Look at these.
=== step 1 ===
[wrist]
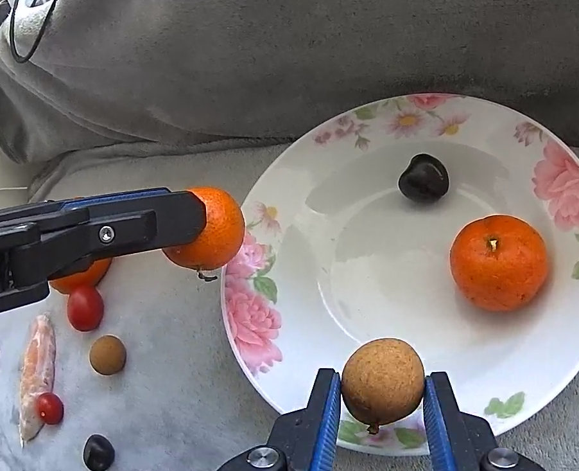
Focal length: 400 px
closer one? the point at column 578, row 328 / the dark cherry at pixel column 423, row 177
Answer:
The nearer to the camera, of the point at column 578, row 328 and the dark cherry at pixel column 423, row 177, is the point at column 578, row 328.
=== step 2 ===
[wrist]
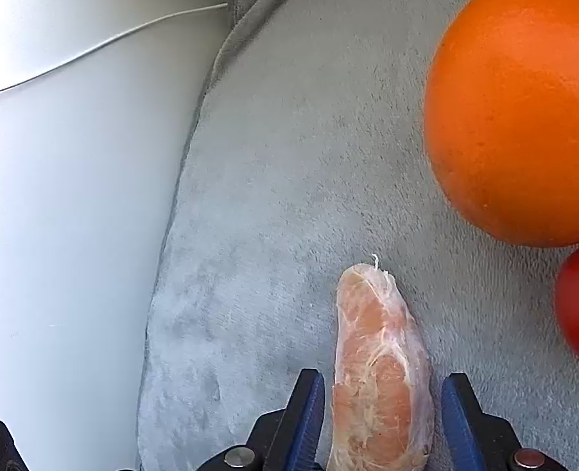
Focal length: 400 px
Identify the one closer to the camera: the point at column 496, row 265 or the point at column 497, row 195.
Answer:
Comparing the point at column 496, row 265 with the point at column 497, row 195, the nearer to the camera is the point at column 497, row 195.
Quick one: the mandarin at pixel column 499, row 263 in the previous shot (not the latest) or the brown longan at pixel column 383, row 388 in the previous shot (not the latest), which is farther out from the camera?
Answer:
Depth comparison of the brown longan at pixel column 383, row 388 in the previous shot (not the latest) and the mandarin at pixel column 499, row 263 in the previous shot (not the latest): the farther is the mandarin.
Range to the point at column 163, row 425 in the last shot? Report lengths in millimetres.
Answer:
From where the picture was taken, the point at column 163, row 425 in the last shot is about 260 millimetres away.
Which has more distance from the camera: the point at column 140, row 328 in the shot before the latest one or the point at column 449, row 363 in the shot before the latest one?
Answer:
Out of the point at column 449, row 363 in the shot before the latest one and the point at column 140, row 328 in the shot before the latest one, the one further from the camera is the point at column 140, row 328 in the shot before the latest one.
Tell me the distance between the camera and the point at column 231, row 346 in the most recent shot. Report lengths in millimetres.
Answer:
Seen from the camera, the point at column 231, row 346 in the most recent shot lies at a depth of 204 millimetres.
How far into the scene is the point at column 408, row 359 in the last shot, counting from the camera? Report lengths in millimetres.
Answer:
The estimated depth of the point at column 408, row 359 in the last shot from the camera is 111 millimetres.
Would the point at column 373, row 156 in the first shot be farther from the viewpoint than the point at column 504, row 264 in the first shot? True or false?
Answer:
true
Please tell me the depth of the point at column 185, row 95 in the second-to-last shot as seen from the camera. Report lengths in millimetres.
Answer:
The estimated depth of the point at column 185, row 95 in the second-to-last shot from the camera is 257 millimetres.
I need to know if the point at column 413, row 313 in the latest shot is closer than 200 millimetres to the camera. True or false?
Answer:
true
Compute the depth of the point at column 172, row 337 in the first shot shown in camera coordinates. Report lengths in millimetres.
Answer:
The range from the camera to the point at column 172, row 337 in the first shot shown is 229 millimetres.
